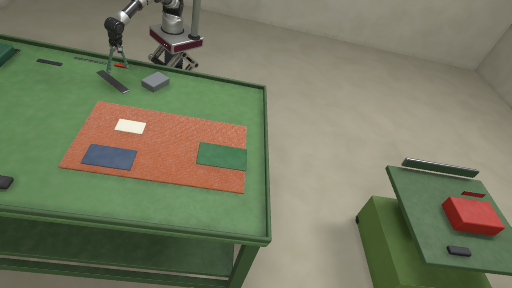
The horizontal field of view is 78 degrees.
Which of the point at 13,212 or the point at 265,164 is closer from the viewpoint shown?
the point at 13,212

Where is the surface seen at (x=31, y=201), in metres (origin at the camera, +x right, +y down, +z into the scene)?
(-0.908, 0.232, 1.288)

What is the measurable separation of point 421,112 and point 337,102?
4.073 feet

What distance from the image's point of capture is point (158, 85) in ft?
6.41

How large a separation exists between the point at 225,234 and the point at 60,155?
855 millimetres

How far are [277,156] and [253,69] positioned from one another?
5.000 feet

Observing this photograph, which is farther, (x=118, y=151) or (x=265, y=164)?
(x=265, y=164)

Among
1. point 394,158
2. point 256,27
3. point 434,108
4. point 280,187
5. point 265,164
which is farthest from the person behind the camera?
point 256,27

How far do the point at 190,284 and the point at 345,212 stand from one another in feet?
4.93

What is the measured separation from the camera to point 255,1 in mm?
4991

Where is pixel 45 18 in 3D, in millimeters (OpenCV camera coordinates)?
(-2552, -1521, 3863)

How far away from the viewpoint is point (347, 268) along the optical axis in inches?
92.98

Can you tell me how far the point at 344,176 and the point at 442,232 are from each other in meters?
1.16

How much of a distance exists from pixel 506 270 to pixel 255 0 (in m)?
4.56

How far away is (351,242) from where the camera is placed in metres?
2.53

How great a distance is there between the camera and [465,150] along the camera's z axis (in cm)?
385.4

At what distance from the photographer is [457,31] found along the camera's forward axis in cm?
531.1

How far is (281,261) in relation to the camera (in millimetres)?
2284

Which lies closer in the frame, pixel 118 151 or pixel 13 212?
pixel 13 212

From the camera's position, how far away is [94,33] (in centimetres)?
386.8

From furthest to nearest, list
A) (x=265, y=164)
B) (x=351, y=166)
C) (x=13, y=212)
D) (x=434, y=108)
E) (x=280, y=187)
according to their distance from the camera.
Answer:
(x=434, y=108)
(x=351, y=166)
(x=280, y=187)
(x=265, y=164)
(x=13, y=212)

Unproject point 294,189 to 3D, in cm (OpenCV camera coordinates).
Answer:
(33.8, 40.0, 279.8)

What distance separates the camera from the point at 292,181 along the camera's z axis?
9.386 ft
